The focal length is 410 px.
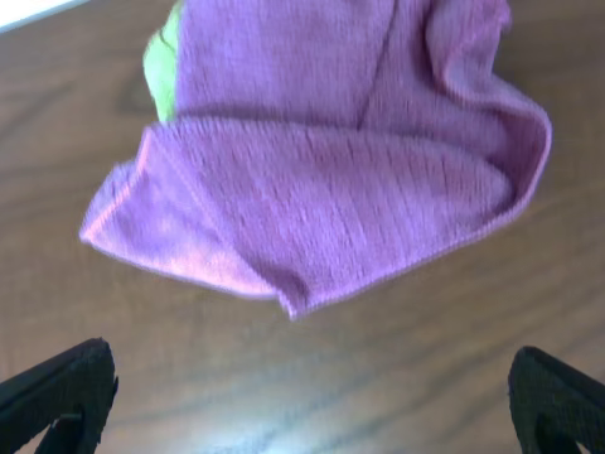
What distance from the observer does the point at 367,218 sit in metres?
0.19

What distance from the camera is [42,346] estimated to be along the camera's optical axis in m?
0.28

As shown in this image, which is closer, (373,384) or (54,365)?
(54,365)

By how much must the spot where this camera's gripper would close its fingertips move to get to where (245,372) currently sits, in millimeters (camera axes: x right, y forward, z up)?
(-36, 152, -53)

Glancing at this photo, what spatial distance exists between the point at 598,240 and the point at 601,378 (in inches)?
2.88

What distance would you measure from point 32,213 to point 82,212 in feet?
0.13

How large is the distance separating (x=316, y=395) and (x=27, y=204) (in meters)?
0.24

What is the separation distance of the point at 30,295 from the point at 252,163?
20.7 centimetres

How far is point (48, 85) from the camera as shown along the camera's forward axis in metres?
0.30

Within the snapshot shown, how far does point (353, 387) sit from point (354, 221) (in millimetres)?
105

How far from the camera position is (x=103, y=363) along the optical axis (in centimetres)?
9.2

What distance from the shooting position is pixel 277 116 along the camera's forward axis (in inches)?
7.49

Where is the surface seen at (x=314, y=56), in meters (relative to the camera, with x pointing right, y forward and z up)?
(0.006, 0.188, 0.079)

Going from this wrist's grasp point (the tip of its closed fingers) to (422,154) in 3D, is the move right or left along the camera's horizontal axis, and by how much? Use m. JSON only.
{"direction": "right", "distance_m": 0.053}

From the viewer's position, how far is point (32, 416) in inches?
2.75

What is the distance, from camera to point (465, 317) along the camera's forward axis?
22.7 cm

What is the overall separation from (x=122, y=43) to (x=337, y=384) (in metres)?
0.27

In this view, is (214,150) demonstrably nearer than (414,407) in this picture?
Yes

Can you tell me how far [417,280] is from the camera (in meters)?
0.23

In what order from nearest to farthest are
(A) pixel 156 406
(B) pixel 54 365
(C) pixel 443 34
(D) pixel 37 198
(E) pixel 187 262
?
1. (B) pixel 54 365
2. (C) pixel 443 34
3. (E) pixel 187 262
4. (A) pixel 156 406
5. (D) pixel 37 198

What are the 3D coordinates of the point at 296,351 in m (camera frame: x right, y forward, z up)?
(-0.003, 0.242, -0.073)

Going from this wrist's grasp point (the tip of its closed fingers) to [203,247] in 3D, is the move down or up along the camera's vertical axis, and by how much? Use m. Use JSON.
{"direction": "up", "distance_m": 0.024}

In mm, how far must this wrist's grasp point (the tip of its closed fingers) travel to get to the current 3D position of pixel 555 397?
51

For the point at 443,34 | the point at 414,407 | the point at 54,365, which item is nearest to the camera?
the point at 54,365

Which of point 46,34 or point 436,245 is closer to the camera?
point 436,245

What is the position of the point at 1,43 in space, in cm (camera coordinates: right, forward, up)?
(-22.9, 31.2, 14.0)

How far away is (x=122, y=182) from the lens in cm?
21.1
